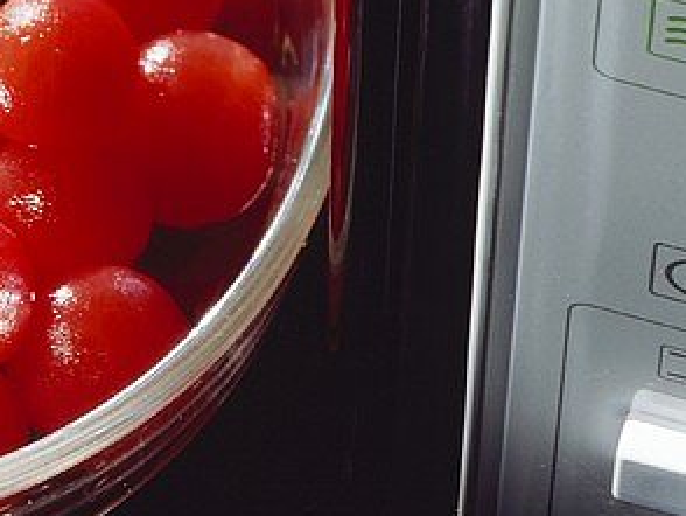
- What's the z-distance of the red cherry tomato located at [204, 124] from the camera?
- It's about 51.8 cm away.
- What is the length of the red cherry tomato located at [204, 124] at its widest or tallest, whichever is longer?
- About 2.8 cm.
